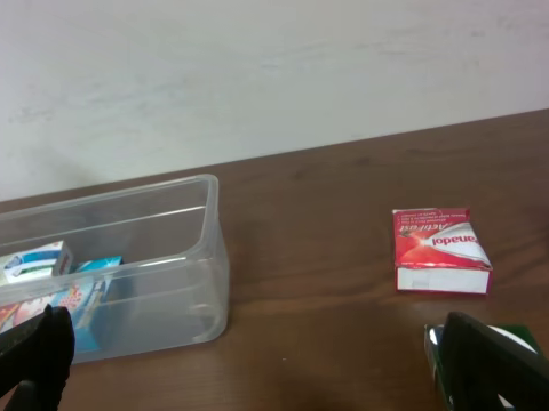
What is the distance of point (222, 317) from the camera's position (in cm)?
30.6

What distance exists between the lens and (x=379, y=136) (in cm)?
61.1

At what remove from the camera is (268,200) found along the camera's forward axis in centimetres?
49.9

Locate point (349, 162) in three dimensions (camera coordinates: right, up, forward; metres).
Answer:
(0.110, 0.063, 0.553)

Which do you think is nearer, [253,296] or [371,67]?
[253,296]

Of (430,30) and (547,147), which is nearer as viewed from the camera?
(547,147)

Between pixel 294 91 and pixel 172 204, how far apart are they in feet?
0.998

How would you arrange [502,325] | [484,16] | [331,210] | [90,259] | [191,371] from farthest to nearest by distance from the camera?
[484,16] > [331,210] > [90,259] > [191,371] > [502,325]

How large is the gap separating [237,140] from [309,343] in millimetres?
391

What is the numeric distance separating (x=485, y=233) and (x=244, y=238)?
0.250 meters

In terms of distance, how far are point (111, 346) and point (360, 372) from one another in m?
0.200

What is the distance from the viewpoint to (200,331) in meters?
0.304

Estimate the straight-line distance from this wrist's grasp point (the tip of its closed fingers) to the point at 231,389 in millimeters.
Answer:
206

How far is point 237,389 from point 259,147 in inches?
16.34

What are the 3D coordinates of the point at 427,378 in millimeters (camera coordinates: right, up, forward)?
(103, -117, 256)

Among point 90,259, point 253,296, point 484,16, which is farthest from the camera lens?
point 484,16

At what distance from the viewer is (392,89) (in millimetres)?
575

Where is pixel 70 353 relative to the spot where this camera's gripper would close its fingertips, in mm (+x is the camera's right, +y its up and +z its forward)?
(-48, -4, -2)

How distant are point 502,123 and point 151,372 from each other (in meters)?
0.584

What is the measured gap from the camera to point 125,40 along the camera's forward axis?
52.5cm

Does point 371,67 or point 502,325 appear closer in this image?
point 502,325

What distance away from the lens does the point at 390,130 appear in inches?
23.93

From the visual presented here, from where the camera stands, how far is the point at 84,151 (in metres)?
0.609

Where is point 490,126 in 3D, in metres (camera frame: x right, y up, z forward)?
(0.328, 0.121, 0.577)

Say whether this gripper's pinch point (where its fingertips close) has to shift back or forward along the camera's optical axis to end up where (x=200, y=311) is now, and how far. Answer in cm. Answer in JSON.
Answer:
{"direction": "forward", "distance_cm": 19.6}

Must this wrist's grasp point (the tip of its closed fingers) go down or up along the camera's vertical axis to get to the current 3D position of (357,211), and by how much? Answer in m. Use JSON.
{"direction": "up", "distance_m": 0.027}

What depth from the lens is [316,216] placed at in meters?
0.446
